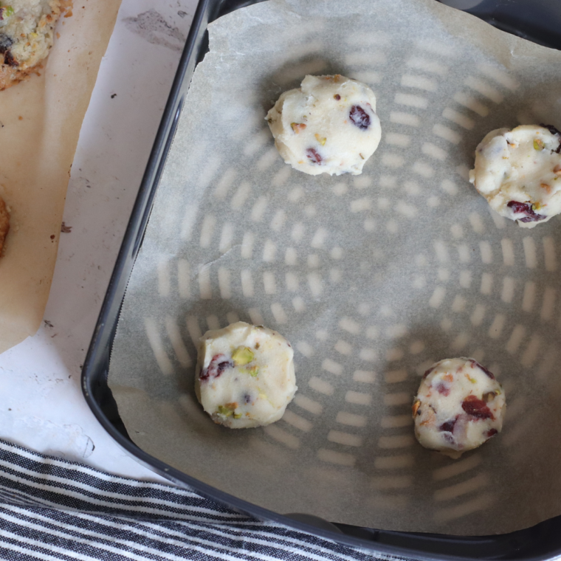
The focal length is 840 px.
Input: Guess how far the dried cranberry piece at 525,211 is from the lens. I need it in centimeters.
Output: approx. 37.0 centimeters
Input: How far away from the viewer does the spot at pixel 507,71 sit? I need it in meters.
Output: approx. 0.369 meters
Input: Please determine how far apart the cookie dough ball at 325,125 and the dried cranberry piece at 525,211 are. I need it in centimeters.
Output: approx. 9.5 centimeters
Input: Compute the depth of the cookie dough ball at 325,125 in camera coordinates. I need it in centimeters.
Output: approx. 36.6 centimeters
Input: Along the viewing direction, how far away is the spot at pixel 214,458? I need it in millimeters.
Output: approx. 350 millimeters
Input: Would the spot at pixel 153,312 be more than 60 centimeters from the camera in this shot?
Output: nope
